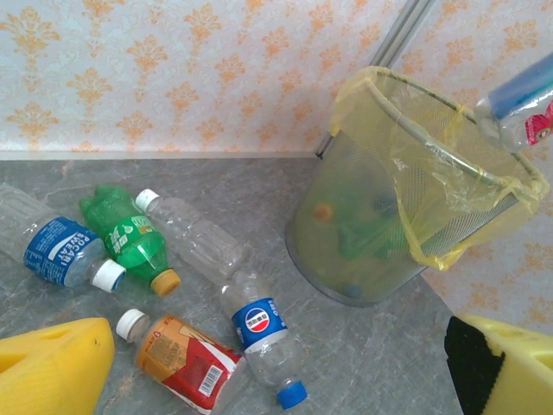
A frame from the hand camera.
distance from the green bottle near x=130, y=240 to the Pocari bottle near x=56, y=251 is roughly 7.2 centimetres
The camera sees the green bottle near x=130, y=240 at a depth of 38.3 centimetres.
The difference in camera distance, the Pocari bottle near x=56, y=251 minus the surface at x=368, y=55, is -40.1 centimetres.
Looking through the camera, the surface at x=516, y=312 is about 61.0 centimetres away.
